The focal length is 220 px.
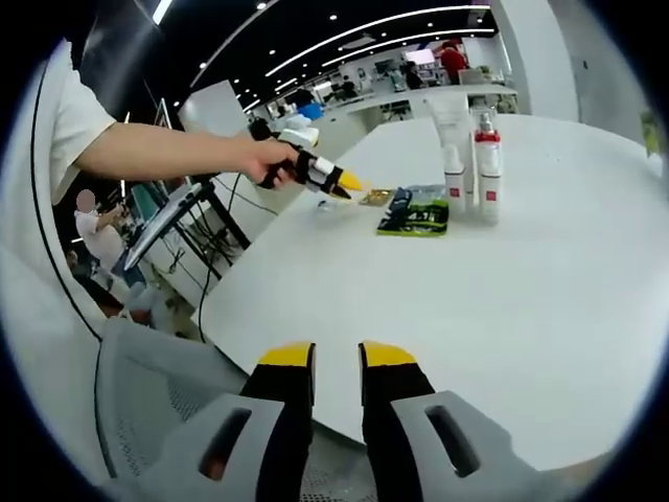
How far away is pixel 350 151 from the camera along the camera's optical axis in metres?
0.79

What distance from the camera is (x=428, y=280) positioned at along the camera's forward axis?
251 mm

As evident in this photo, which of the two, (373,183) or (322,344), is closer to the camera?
(322,344)

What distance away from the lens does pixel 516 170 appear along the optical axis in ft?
1.10

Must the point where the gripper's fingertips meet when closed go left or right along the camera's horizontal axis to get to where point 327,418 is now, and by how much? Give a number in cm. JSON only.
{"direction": "left", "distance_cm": 2.0}

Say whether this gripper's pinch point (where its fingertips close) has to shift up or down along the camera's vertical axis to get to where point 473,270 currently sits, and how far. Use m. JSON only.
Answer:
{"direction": "up", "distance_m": 0.027}

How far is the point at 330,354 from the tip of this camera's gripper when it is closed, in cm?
11.9

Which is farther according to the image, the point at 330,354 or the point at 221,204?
the point at 221,204

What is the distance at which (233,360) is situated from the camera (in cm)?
25.8

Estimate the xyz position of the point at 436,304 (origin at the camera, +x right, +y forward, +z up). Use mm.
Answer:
(111, 222, -64)

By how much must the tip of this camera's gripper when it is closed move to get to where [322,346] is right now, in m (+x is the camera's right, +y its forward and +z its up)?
(-0.028, 0.110, -0.060)

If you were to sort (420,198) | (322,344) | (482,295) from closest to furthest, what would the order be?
(482,295), (322,344), (420,198)

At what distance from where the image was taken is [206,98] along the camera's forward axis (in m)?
3.14

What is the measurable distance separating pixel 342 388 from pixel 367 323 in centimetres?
8.0

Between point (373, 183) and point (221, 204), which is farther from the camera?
point (221, 204)

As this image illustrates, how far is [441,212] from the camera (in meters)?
0.33

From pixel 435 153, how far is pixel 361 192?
25.2 cm

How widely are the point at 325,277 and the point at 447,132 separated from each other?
0.902ft

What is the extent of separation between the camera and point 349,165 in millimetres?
661

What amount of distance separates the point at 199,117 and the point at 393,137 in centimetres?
440.5

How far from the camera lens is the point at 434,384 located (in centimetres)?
15.9

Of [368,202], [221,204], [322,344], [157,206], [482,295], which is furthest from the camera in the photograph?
[157,206]

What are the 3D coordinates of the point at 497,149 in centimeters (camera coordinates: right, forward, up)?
(20.9, 21.1, 12.8)

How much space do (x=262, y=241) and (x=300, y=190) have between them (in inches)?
92.43

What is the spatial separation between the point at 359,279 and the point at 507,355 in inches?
8.29

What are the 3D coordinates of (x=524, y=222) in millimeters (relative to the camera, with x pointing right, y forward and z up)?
(283, 242, 37)

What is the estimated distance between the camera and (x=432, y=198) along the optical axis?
0.37 m
